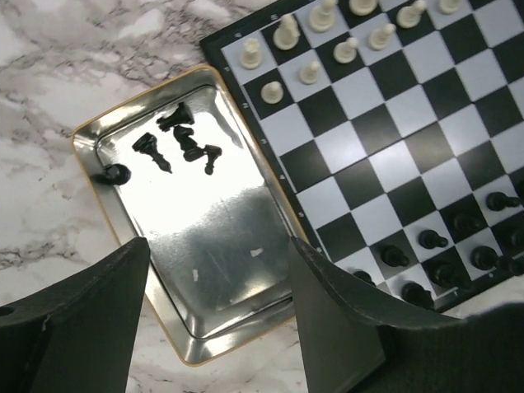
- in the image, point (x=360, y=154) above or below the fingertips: Above.
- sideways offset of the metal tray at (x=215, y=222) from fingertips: Left 0.3 inches.
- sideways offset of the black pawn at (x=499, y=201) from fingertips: Right 8.5 inches.
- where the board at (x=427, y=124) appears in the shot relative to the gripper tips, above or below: Above.
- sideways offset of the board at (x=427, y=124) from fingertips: Right 6.3 inches.
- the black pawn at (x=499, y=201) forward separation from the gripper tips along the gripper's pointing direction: 3.7 inches.
